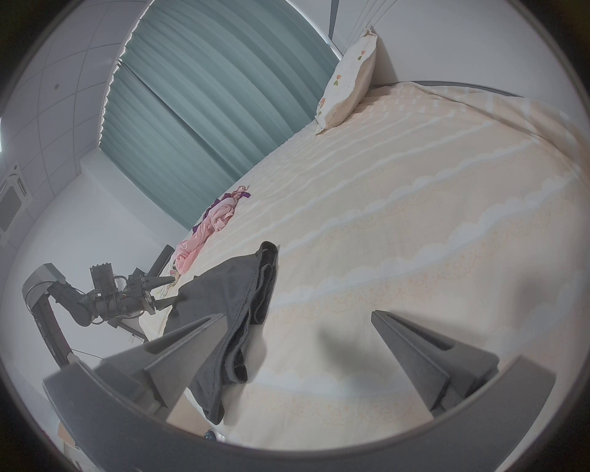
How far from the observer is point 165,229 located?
236.3 centimetres

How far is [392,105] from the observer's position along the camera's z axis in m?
0.314

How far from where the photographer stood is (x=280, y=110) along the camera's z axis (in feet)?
4.074

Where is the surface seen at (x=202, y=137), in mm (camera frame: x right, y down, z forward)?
(-1035, -1119, 1462)

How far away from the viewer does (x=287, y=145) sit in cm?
85.7

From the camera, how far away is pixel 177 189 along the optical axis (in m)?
2.010

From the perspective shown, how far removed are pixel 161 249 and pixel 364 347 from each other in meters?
3.202

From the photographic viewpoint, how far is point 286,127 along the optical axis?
135.5 centimetres

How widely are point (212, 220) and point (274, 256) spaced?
17.84 inches

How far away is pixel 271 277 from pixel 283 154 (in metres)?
0.731

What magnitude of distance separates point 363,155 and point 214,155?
6.265ft

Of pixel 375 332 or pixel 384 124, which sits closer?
pixel 375 332

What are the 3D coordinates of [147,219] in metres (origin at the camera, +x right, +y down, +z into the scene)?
(-2.531, -0.290, 2.141)

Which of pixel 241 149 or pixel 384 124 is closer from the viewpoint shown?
pixel 384 124

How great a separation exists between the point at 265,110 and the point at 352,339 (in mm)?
1734

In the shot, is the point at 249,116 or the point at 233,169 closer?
the point at 249,116

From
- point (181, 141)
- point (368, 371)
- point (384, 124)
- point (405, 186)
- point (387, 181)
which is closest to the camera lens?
point (368, 371)

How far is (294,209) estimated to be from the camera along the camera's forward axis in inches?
10.88

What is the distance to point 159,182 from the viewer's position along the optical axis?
1935 mm

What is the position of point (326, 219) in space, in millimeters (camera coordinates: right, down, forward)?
(41, -22, 199)

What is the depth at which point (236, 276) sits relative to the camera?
0.220 m

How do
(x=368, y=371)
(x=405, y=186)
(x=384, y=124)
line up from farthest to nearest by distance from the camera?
(x=384, y=124) > (x=405, y=186) > (x=368, y=371)

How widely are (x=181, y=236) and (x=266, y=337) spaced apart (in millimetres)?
3164
